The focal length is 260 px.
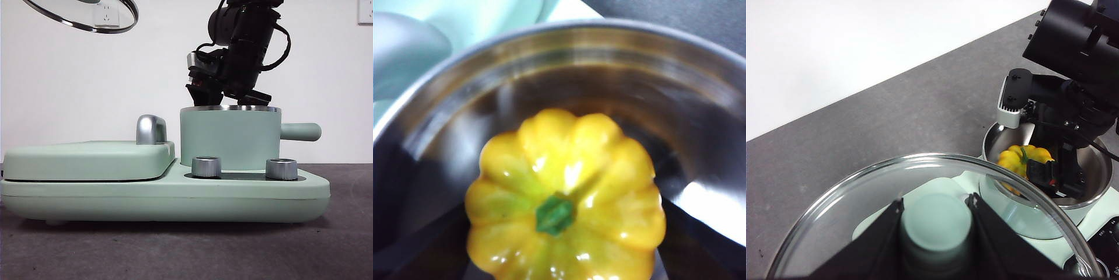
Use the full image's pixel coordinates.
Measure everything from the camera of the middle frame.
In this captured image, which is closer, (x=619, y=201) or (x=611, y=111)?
(x=619, y=201)

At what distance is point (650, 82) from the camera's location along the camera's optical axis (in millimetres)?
126

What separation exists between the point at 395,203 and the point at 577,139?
76mm

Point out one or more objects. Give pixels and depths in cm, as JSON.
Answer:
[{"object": "pumpkin", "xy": [565, 204], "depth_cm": 8.2}]

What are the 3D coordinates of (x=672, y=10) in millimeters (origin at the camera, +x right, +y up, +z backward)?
(82, 97, -199)

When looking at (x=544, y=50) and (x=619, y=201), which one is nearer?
(x=619, y=201)

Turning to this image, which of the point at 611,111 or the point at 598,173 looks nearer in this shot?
the point at 598,173

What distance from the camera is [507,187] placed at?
0.088 metres

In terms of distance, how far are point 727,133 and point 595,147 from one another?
0.075 meters

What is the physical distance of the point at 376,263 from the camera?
2.77 inches

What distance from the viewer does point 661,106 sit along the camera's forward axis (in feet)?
0.437

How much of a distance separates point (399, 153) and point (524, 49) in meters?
0.065

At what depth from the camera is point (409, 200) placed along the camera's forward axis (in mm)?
109

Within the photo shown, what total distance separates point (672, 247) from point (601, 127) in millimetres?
51

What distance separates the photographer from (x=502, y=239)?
3.25 inches

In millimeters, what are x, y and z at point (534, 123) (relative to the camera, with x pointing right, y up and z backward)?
(-10, 5, -94)

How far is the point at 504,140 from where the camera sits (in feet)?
0.306

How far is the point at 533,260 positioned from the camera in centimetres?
8.0
